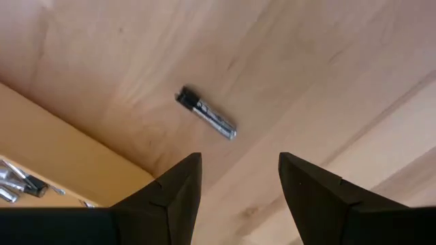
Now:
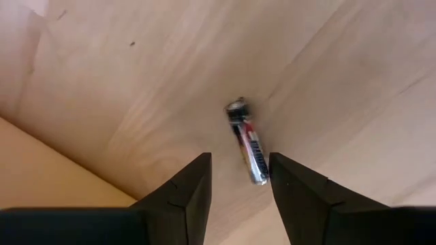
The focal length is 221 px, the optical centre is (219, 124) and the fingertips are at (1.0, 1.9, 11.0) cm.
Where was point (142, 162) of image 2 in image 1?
[133, 128]
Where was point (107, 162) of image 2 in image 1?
[104, 129]
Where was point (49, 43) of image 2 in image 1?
[55, 31]
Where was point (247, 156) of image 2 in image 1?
[213, 124]
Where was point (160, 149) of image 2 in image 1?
[147, 116]
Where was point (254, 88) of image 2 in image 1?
[217, 61]
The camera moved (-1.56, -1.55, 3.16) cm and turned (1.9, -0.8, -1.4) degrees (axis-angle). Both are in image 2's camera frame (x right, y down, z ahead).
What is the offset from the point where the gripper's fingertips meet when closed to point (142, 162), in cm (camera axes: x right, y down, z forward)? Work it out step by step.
Same point in image 1: (133, 128)
Lens distortion: small
With the camera's turn undone = (133, 128) rotated by (-1.9, 0.8, 1.4) degrees = (136, 133)
Parallax in y = 133 − 162 = -29 px
Pixels from centre = 133 − 124 = 9 px
Depth = (focal length × move down − pixels from centre × move ahead) ÷ parallax = (221 × (-1.55) − 9 × 3.16) ÷ (-29) = (-342.55 − 28.44) ÷ (-29) = -370.99 ÷ (-29) = 12.8 cm
Right of the camera = (x − centre x) × depth ÷ focal length = (142 − 219) × 12.8 ÷ 221 = -4.5 cm
Down from the camera = (y − centre y) × depth ÷ focal length = (162 − 124) × 12.8 ÷ 221 = 2.2 cm
From the fingertips = (right, down, depth) − fingertips = (-4.5, 2.2, 12.8) − (1.0, 1.9, 11.0) = (-5.5, 0.3, 1.8) cm
Would the fingertips close on that exact spot? no
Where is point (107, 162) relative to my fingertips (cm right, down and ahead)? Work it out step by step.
Same point in image 1: (104, 129)
Lens distortion: small
With the camera's turn undone = (104, 129) rotated by (-1.9, 0.8, 1.4) degrees = (108, 134)
Parallax in y = 134 − 162 = -28 px
Pixels from centre = 134 − 124 = 10 px
Depth = (focal length × move down − pixels from centre × move ahead) ÷ parallax = (221 × (-1.55) − 10 × 3.16) ÷ (-28) = (-342.55 − 31.6) ÷ (-28) = -374.15 ÷ (-28) = 13.4 cm
Right of the camera = (x − centre x) × depth ÷ focal length = (107 − 219) × 13.4 ÷ 221 = -6.8 cm
Down from the camera = (y − centre y) × depth ÷ focal length = (162 − 124) × 13.4 ÷ 221 = 2.3 cm
From the fingertips = (right, down, depth) − fingertips = (-6.8, 2.3, 13.4) − (1.0, 1.9, 11.0) = (-7.8, 0.4, 2.4) cm
Would the fingertips close on that exact spot? no
